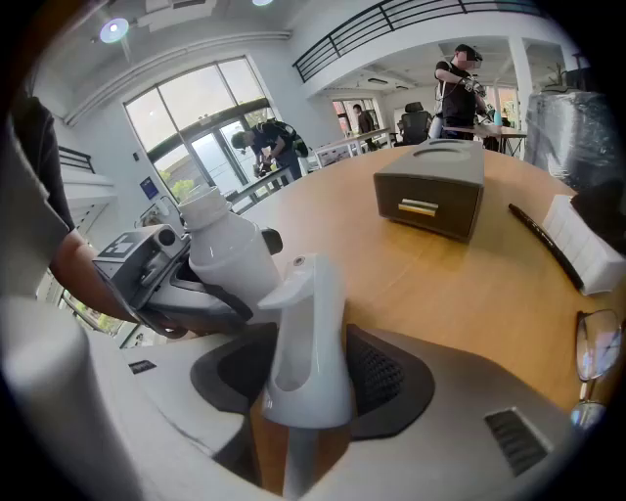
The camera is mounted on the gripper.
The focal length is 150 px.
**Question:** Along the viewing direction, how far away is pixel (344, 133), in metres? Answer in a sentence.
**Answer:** Relative to the camera, pixel (344, 133) sits at a depth of 6.299 metres.

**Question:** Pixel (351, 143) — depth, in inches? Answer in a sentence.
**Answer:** The z-distance from the camera to pixel (351, 143) is 89.3 inches.

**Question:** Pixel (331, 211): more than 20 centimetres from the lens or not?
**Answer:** yep

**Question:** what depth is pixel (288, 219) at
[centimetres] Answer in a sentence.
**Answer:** The distance between the lens and pixel (288, 219) is 42.8 centimetres.

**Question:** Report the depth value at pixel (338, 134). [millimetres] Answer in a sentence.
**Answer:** Pixel (338, 134) sits 5951 millimetres from the camera.

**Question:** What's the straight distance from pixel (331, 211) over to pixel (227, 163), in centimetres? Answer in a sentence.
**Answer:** The estimated distance from pixel (227, 163) to pixel (331, 211) is 568.8 centimetres.

